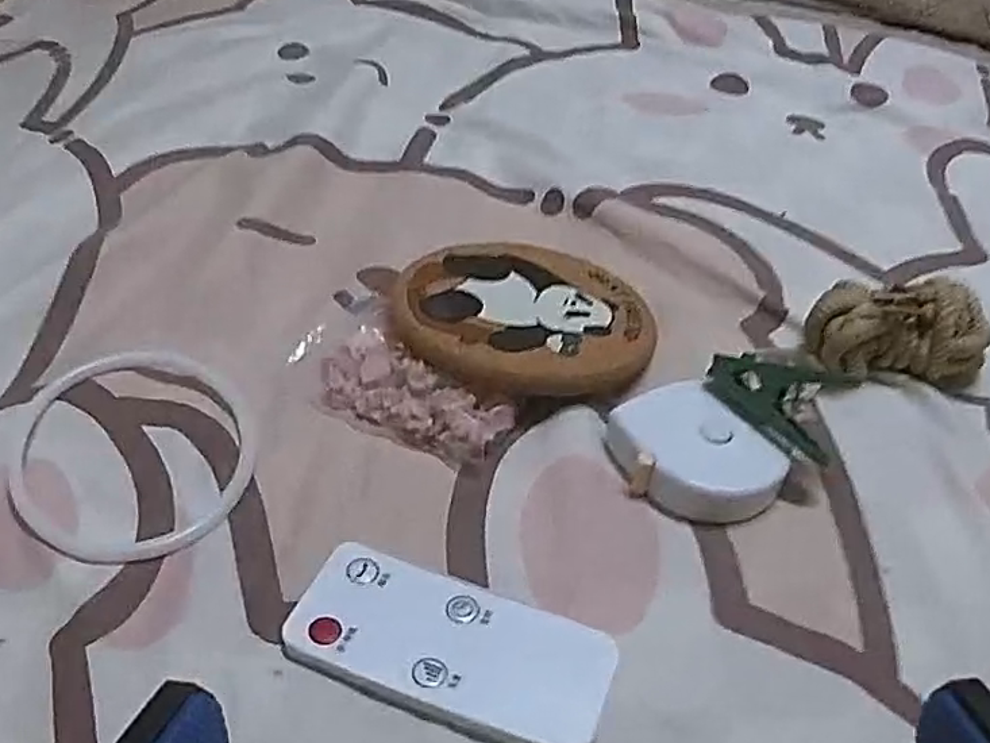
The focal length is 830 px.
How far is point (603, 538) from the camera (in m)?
0.243
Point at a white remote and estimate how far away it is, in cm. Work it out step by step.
Location: (516, 674)
Opposite edges: (302, 596), (602, 707)
Apparent span = sqrt((602 - 302)**2 + (707 - 596)**2) = 320 px
Real span ~ 8.4 cm
Distance = focal length * real span / apparent span = 830 * 8.4 / 320 = 21.8 cm
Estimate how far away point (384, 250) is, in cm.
32.0
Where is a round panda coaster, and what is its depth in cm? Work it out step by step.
Location: (523, 322)
Opposite edges: (393, 320), (654, 320)
Apparent span = 654 - 393 = 261 px
Real span ~ 9.5 cm
Distance = focal length * real span / apparent span = 830 * 9.5 / 261 = 30.2 cm
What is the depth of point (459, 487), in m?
0.251
